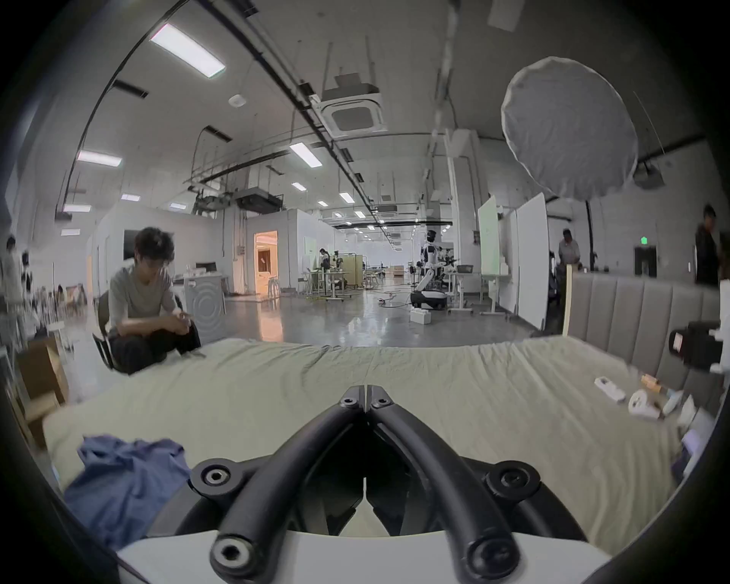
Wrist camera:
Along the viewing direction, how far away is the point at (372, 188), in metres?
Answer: That's 7.641 metres.
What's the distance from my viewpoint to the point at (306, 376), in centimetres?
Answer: 70.2 centimetres from the camera.
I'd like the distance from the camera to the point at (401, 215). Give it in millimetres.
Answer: Close to 7523 millimetres.
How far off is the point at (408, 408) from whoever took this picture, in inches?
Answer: That's 20.2 inches.
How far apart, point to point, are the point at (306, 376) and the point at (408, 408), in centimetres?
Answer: Roughly 37.1 centimetres in a straight line.
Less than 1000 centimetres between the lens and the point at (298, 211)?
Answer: yep
